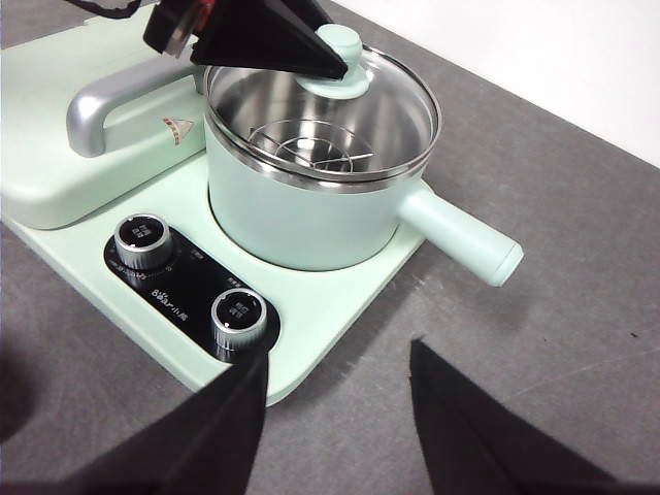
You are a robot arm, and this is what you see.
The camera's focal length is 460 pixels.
If the image is given a quarter turn clockwise, would the small mint-green steamer at (299, 210) end up above or below the chrome handle at (116, 90)?
below

If the robot exchanged the positions of the chrome handle at (116, 90) and the small mint-green steamer at (299, 210), would the chrome handle at (116, 90) appear on the left or right of the small mint-green steamer at (299, 210)?
right

